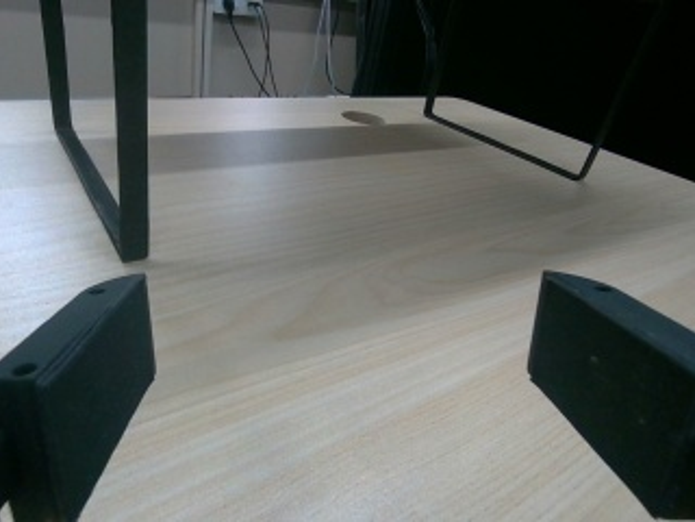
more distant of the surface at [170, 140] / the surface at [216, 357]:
the surface at [170, 140]
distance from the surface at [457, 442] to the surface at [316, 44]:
1.735 m
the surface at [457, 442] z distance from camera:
0.198 m
